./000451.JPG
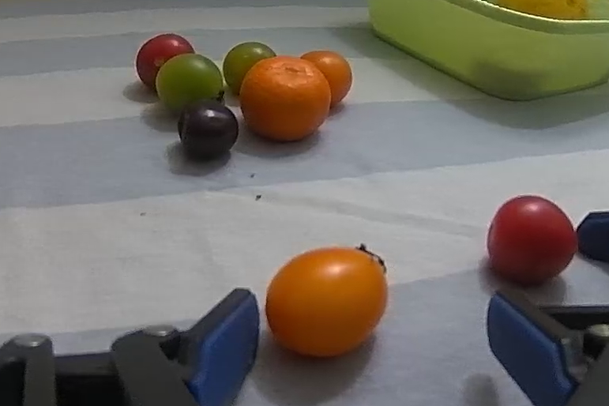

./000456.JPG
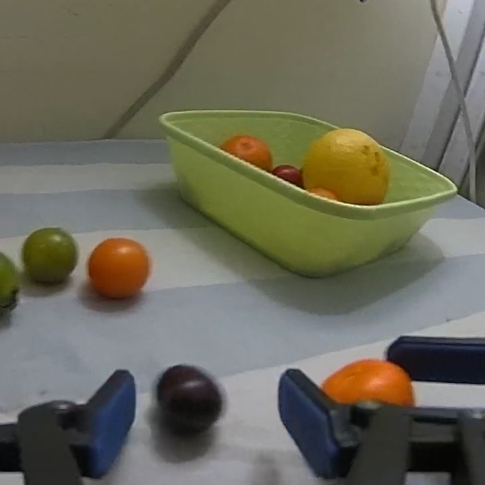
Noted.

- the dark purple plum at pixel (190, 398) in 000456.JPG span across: 2.3 cm
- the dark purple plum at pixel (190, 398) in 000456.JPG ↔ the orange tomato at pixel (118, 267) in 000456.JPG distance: 8.4 cm
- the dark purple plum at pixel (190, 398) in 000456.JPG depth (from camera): 16.0 cm
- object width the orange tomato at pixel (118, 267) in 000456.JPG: 3.1 cm
